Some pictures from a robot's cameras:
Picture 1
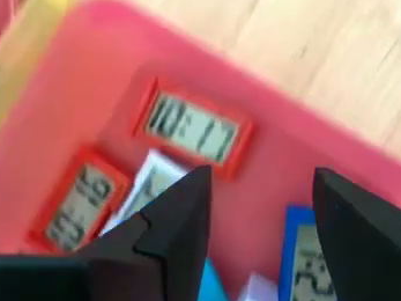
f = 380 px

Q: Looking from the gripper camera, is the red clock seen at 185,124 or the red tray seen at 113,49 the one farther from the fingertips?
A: the red tray
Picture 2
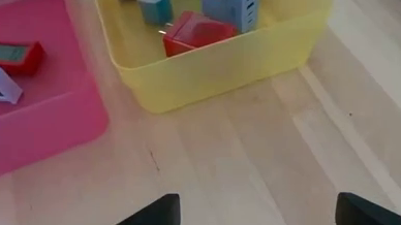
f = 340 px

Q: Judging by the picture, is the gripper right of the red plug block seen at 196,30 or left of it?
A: right
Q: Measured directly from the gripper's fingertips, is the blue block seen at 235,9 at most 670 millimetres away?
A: yes
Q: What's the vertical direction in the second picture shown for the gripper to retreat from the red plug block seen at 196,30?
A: down
